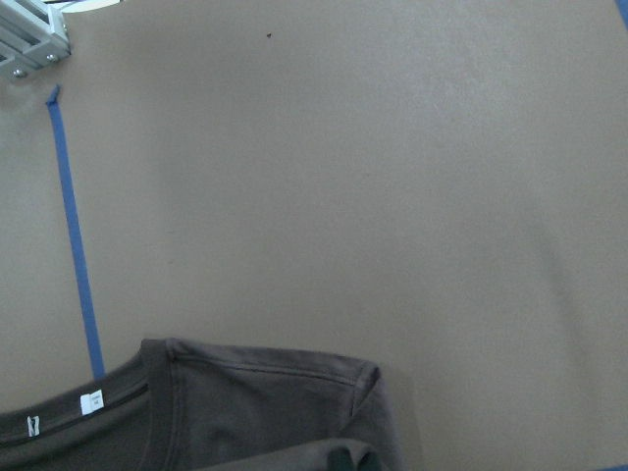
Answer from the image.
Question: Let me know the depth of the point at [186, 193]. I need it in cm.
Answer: 32.5

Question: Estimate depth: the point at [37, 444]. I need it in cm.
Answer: 32.7

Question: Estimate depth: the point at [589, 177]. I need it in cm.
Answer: 26.3

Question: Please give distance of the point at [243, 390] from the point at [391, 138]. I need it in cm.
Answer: 18.8

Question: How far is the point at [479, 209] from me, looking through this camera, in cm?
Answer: 27.5

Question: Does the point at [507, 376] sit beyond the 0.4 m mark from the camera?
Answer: No

